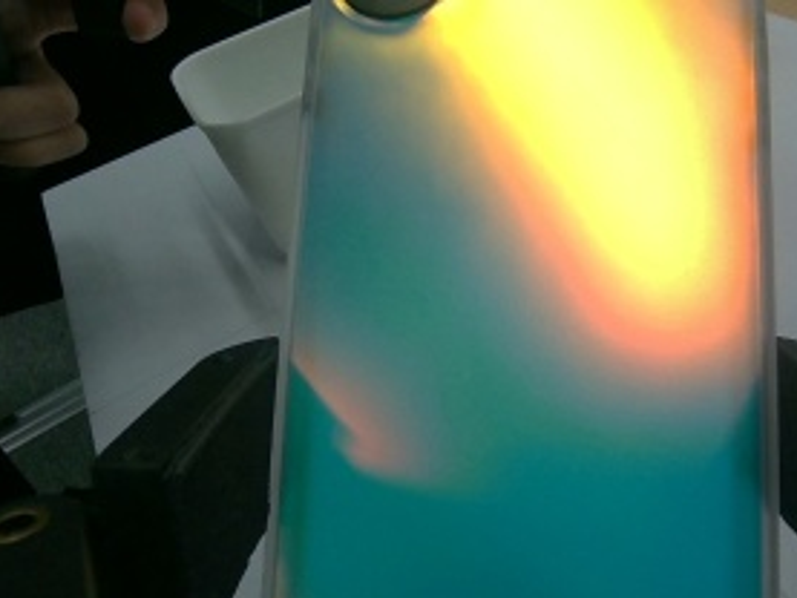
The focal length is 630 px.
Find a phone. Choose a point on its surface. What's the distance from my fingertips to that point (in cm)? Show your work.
Where the fingertips would meet: at (511, 381), depth ≈ 11.2 cm
Phone: at (525, 516), depth ≈ 8.0 cm
Forward = object depth − fingertip depth = 8.0 − 11.2 = -3.2 cm
Right of the fingertips ≈ -0.1 cm
Down from the fingertips ≈ 1.6 cm
Straight-line distance = √(forward² + right² + down²) = √((-3.2)² + (-0.1)² + 1.6²) = 3.6 cm
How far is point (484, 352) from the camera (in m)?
0.082
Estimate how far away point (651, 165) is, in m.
0.084
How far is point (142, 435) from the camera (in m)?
0.066
